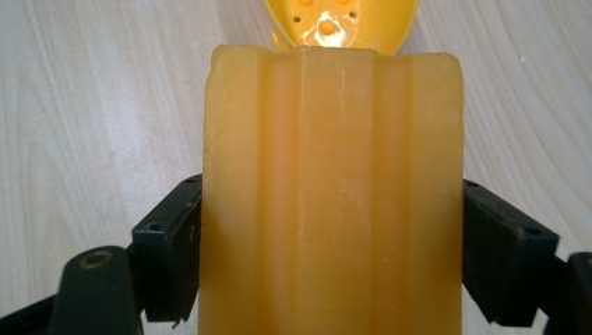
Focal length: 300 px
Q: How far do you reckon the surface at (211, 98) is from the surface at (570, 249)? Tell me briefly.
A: Around 0.222 m.
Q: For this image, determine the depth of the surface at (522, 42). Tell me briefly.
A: Estimated at 0.204 m.
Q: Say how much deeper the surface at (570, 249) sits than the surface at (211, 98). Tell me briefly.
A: Depth difference is 0.104 m.
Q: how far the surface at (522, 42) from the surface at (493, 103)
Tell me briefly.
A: About 0.052 m apart.
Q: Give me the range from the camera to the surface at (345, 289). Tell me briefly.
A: That's 0.072 m.
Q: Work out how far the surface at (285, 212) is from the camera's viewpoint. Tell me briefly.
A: It's roughly 0.073 m from the lens.
